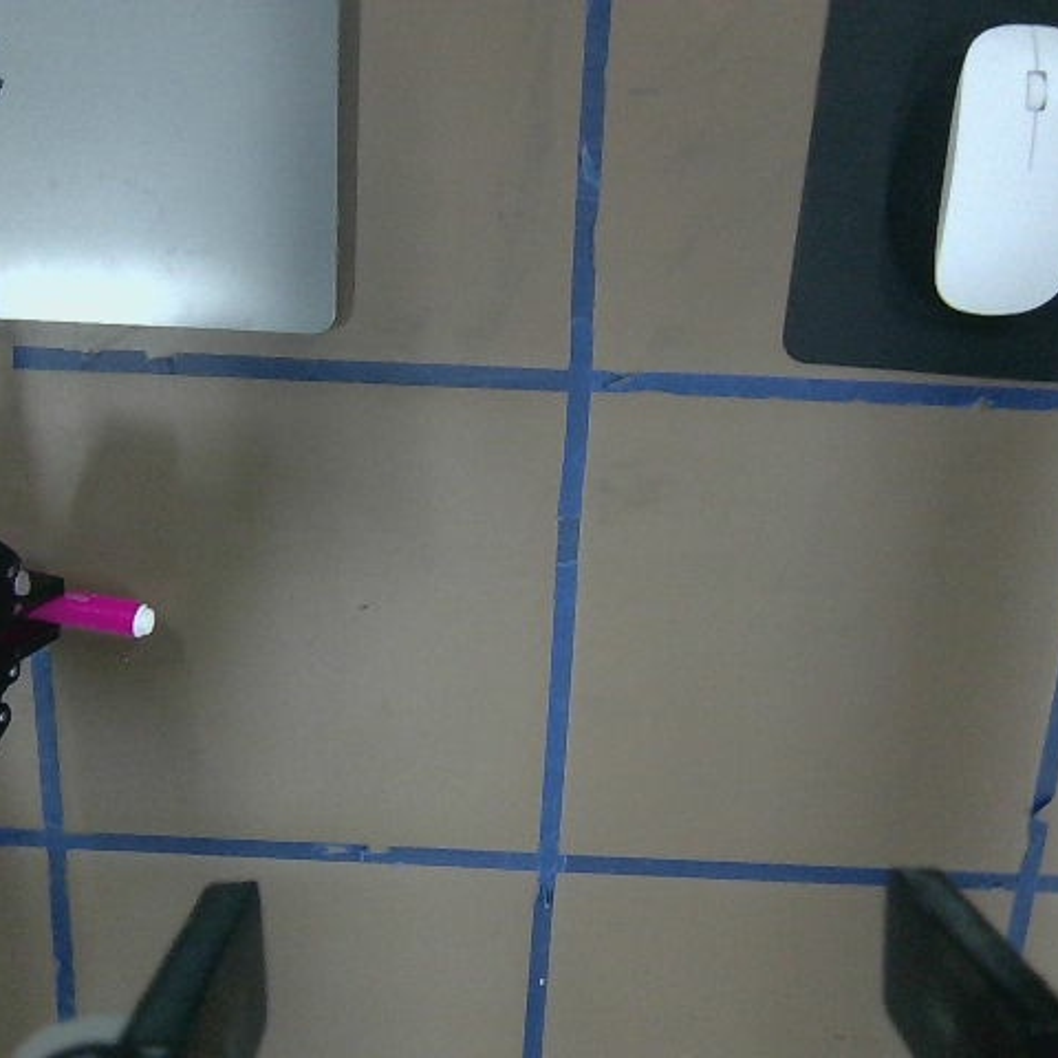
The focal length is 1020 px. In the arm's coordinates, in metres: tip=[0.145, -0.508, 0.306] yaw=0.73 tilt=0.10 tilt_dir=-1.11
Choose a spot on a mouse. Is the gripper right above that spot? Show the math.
Mouse: at (1028, 109)
Going straight down, the gripper lands at: (537, 531)
Offset right in the image ≈ 0.192 m
Offset up in the image ≈ 0.173 m
Image right, in the arm's axes = (cos(yaw), sin(yaw)) = (cos(0.73), sin(0.73)) = (0.745, 0.667)
Image up, in the arm's axes = (-sin(yaw), cos(yaw)) = (-0.667, 0.745)
Move = offset right * image right + offset up * image up = 0.192 * (0.745, 0.667) + 0.173 * (-0.667, 0.745) = (0.028, 0.257) m
Target = tip + move = (0.145, -0.508) + (0.028, 0.257) = (0.173, -0.251) m
Distance to move = sqrt(0.028^2 + 0.257^2) = 0.259 m
Lined up (within 0.02 m)? 0.259 >= 0.02, so no
